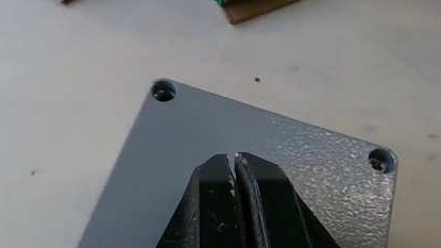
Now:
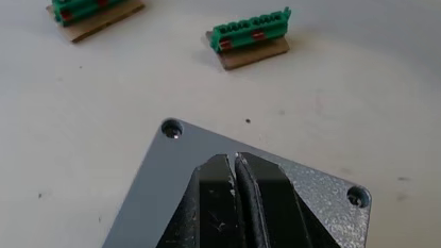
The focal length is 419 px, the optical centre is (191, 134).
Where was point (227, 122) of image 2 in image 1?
[234, 82]
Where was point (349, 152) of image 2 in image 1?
[371, 109]
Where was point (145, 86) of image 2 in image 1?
[142, 47]
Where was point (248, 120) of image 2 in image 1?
[256, 79]
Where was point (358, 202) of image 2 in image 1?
[382, 167]
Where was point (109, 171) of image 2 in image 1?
[106, 142]
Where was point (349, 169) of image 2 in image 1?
[372, 126]
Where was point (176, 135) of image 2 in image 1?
[170, 98]
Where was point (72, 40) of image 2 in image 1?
[62, 1]
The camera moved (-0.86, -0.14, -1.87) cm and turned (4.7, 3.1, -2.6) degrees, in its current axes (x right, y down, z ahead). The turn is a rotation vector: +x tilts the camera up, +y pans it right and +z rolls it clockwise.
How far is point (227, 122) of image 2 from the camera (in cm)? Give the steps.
Same point in image 1: (234, 82)
Lens distortion: small
Without the rotation = (234, 82) rotated by (-4.7, -3.1, 2.6) degrees = (212, 118)
Parallax in x = 212 - 227 = -15 px
Pixels from centre = 212 - 191 = 21 px
Depth = (focal length * move right - pixels from centre * move ahead) / parallax = (419 * (-0.86) - 21 * (-1.87)) / (-15) = (-360.34 - (-39.27)) / (-15) = -321.07 / (-15) = 21.4 cm
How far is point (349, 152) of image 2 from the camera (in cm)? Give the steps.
Same point in image 1: (371, 109)
Lens distortion: small
Without the rotation = (371, 109) rotated by (-4.7, -3.1, 2.6) degrees = (345, 151)
Parallax in x = 345 - 349 = -4 px, too small to triangulate
Depth ~ 21.6 cm
